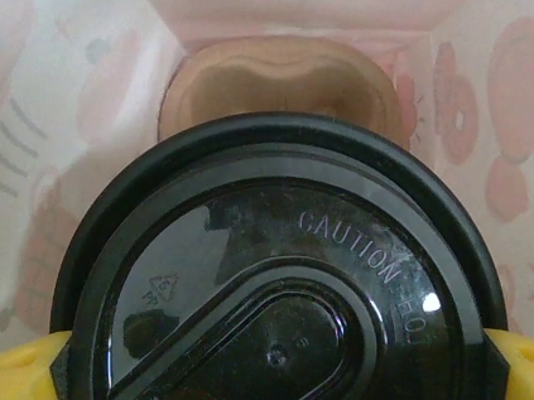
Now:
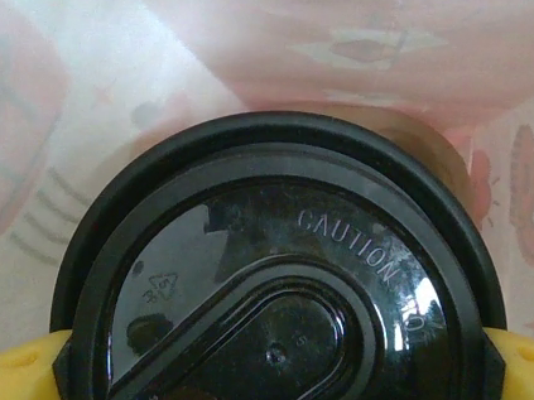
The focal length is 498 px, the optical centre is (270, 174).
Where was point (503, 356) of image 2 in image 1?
on the gripper
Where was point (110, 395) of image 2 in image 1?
on the gripper
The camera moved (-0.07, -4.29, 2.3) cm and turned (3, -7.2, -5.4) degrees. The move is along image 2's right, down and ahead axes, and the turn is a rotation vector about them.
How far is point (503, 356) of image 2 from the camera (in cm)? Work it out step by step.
Match in image 1: it moves with the camera, so can't triangulate
Depth ≈ 7.8 cm
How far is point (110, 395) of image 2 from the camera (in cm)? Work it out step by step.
Match in image 1: it moves with the camera, so can't triangulate
Depth ≈ 8.4 cm
